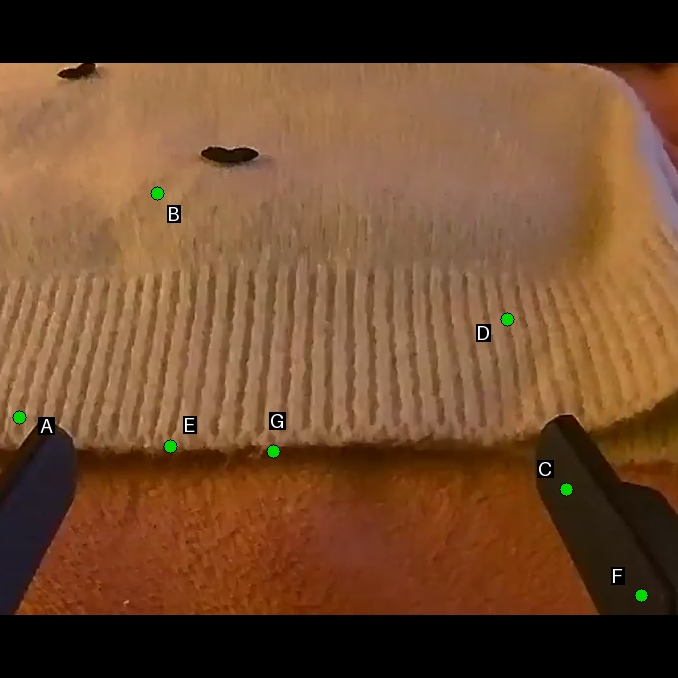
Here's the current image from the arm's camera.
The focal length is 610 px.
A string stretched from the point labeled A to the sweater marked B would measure 3.8in.
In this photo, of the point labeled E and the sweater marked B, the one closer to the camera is the point labeled E.
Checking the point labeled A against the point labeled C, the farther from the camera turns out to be the point labeled A.
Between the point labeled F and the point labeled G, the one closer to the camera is the point labeled F.
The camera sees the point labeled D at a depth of 7.5in.
